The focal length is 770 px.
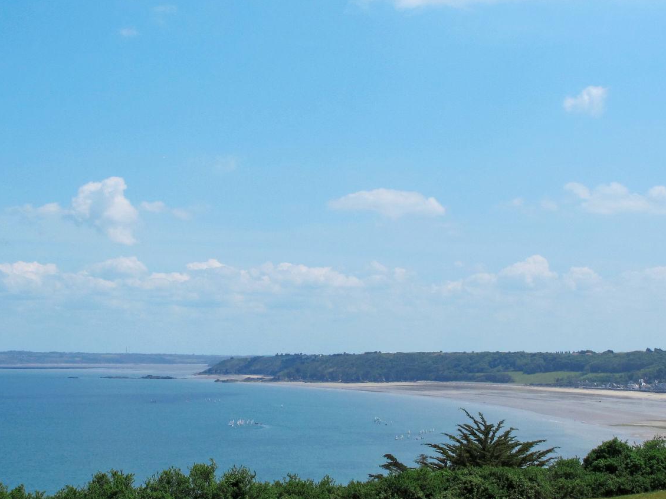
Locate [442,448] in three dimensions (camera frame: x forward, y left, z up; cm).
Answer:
(3276, -466, -857)

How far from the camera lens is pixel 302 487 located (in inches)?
972

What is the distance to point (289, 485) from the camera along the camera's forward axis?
81.8ft

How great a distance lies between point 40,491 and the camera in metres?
22.2

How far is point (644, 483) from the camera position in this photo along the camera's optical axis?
26.4 meters

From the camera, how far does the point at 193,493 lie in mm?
23228

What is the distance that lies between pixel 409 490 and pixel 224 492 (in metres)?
6.17

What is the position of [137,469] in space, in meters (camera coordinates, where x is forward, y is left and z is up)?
(75.22, 19.31, -21.87)

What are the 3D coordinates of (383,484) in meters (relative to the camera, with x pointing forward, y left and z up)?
(25.35, -1.66, -7.85)

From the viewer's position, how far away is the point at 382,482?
2545cm

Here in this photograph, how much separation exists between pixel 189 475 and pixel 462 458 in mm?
12755

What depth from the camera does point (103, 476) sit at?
22.6 m

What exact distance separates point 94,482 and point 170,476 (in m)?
2.27

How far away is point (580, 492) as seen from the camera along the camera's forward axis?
2626 cm

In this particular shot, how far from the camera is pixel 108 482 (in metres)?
22.9
